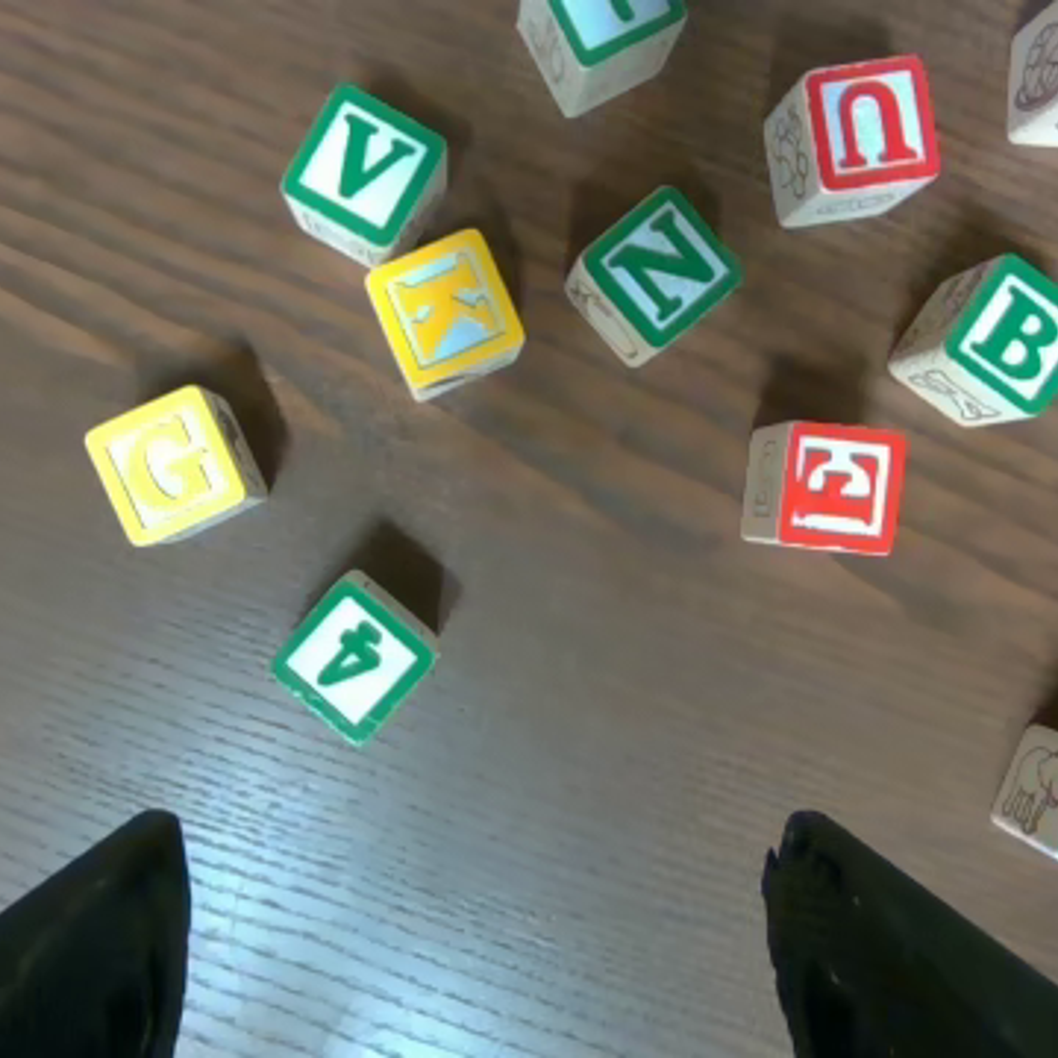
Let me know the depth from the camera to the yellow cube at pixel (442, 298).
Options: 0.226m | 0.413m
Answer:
0.226m
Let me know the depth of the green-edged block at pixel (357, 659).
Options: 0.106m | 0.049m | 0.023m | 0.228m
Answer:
0.228m
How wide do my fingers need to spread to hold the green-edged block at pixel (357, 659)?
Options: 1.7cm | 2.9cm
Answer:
2.9cm
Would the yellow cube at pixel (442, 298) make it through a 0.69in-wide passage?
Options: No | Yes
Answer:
No
